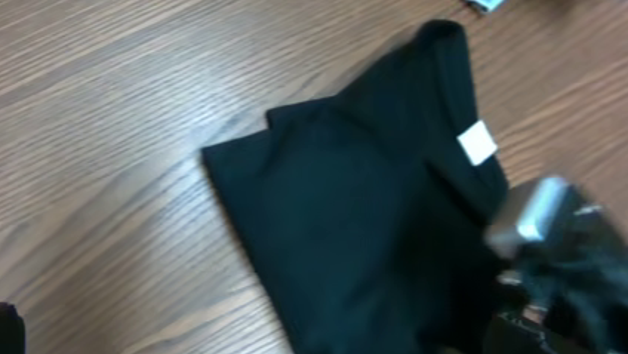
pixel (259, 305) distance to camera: 38cm
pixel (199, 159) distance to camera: 37cm
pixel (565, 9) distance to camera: 49cm
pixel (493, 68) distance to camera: 46cm
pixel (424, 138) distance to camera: 37cm
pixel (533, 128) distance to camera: 47cm
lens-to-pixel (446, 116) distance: 38cm
